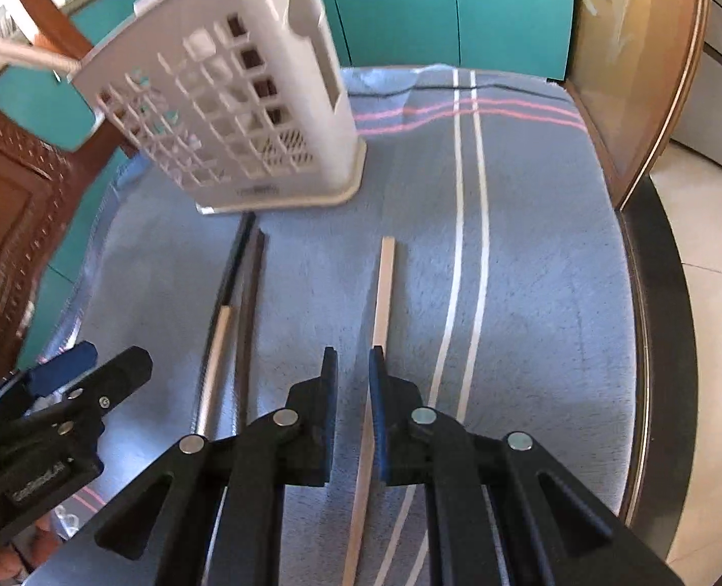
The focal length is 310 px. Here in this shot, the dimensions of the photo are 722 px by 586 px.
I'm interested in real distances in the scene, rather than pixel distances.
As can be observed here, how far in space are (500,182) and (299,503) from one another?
0.192 m

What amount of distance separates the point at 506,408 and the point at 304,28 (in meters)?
0.198

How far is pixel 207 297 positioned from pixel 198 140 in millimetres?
96

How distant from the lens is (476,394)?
123 millimetres

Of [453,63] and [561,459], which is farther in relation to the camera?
[453,63]

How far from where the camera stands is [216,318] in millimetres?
170

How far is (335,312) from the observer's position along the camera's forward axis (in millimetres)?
156

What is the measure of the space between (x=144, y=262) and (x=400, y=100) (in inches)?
9.21

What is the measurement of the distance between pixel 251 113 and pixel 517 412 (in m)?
0.184

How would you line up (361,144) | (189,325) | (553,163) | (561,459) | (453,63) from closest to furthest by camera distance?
(561,459) → (553,163) → (189,325) → (361,144) → (453,63)

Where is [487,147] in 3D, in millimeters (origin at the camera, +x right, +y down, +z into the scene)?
(77, -87, 162)

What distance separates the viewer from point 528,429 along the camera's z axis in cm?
10.8

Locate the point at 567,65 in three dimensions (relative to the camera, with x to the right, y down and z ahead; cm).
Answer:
(79.5, -84.7, 74.9)

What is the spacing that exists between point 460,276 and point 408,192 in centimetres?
6.2

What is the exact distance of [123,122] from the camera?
0.125 m

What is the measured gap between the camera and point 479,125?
0.168 meters

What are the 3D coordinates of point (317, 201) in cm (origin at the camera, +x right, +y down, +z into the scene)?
(-2.7, -5.7, 18.8)

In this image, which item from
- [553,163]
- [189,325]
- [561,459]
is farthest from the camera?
[189,325]

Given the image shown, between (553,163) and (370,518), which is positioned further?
(553,163)

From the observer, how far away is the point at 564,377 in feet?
0.360

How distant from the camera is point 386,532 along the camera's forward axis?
0.105m

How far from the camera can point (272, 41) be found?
8.9 centimetres

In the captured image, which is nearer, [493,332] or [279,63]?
[279,63]
